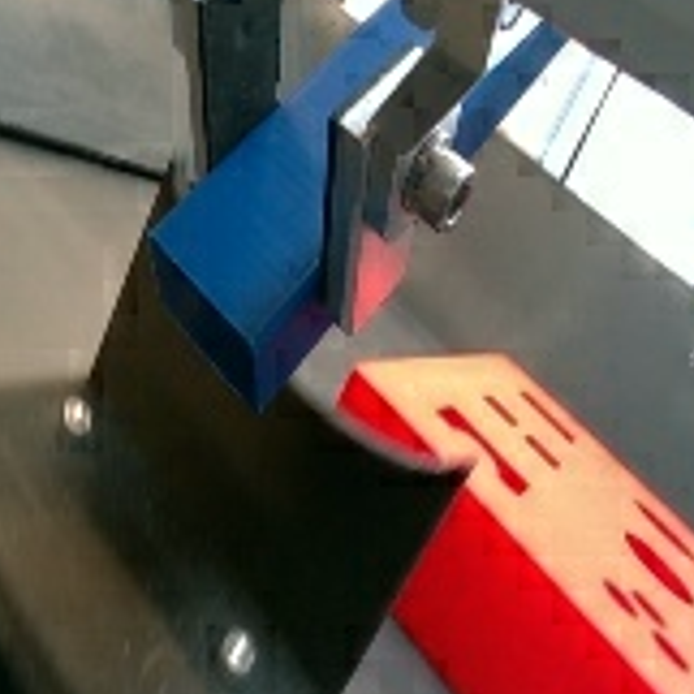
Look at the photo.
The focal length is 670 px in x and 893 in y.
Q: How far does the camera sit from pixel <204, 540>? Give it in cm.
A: 20.9
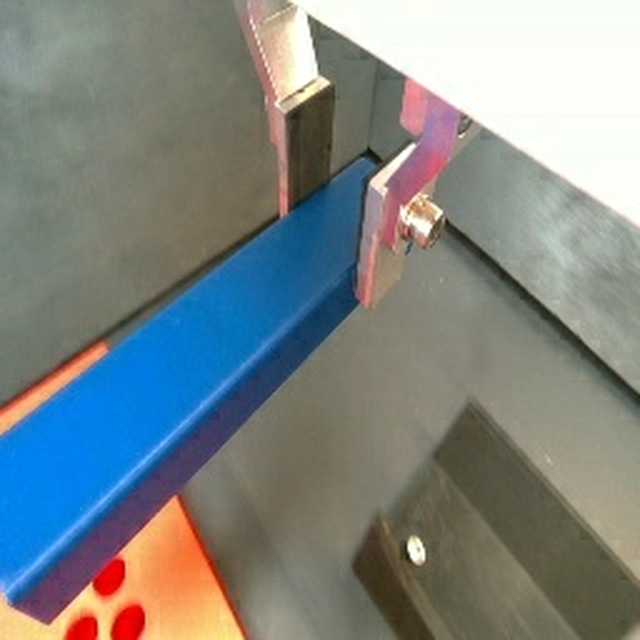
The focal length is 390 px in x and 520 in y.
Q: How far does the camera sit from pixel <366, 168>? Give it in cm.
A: 17.3
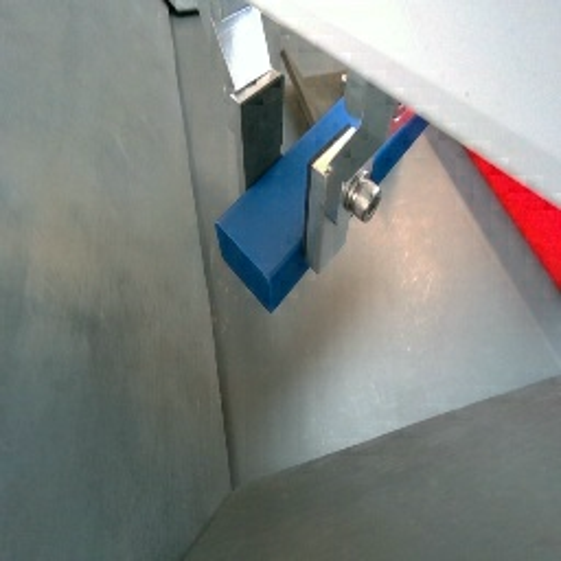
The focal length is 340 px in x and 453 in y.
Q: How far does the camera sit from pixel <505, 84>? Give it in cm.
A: 5.6
